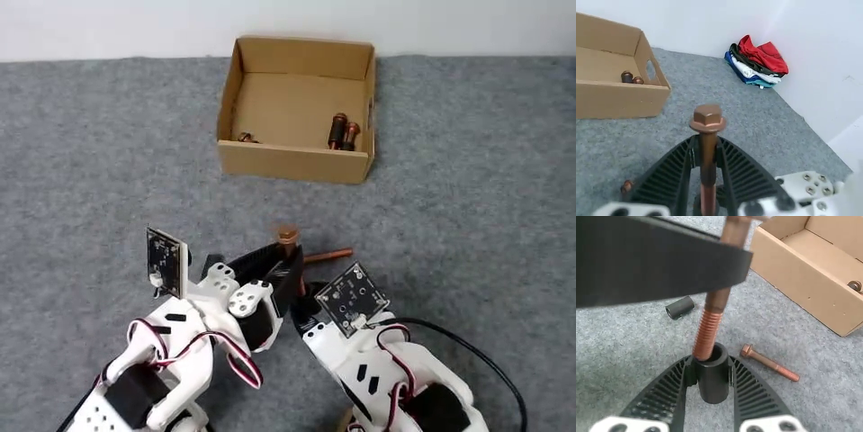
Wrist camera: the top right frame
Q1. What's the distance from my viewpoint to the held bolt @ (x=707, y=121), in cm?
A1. Somewhere near 11.1 cm.

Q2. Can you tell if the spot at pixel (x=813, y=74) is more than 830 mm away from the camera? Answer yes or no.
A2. no

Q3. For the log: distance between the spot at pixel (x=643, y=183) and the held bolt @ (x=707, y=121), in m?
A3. Somewhere around 0.044 m.

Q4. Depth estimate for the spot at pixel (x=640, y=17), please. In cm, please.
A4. That's 42.2 cm.

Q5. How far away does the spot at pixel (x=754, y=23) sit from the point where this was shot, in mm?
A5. Maybe 635 mm.

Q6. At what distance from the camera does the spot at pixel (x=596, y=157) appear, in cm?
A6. Roughly 20.8 cm from the viewpoint.

